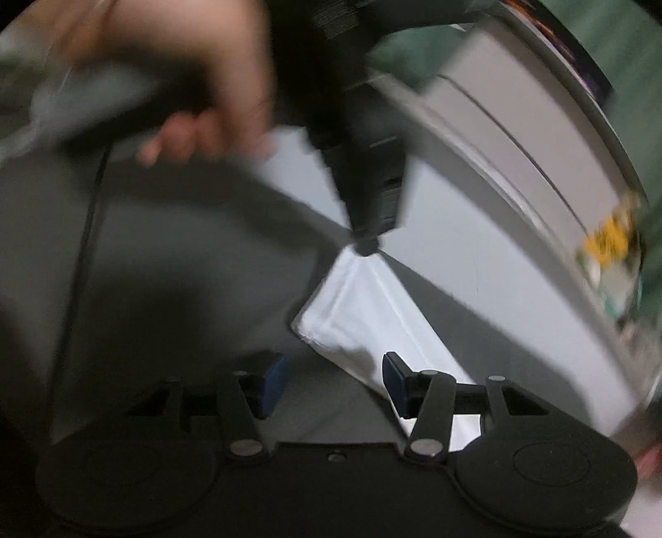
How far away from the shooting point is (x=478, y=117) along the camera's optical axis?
0.26m

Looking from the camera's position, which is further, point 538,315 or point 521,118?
point 538,315

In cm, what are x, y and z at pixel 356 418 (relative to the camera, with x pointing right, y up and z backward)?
(1.5, -8.7, -19.3)

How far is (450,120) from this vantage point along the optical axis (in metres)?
0.27

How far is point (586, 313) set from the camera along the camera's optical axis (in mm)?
427

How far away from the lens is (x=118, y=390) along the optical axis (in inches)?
4.70

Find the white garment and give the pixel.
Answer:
(364,311)

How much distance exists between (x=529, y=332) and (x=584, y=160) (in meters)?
0.31

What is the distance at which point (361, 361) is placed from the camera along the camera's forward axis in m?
0.22

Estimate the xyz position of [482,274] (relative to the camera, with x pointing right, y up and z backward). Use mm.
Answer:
(203, 20, -388)

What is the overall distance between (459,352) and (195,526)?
0.33 m

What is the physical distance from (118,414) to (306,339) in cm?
15.5

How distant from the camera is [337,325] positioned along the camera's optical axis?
0.23 meters

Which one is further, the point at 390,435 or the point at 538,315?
the point at 538,315

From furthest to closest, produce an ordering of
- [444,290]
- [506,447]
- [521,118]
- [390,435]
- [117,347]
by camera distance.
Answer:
[444,290], [521,118], [390,435], [117,347], [506,447]

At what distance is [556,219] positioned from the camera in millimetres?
311

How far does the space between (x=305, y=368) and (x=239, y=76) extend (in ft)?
0.55

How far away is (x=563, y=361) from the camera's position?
524mm
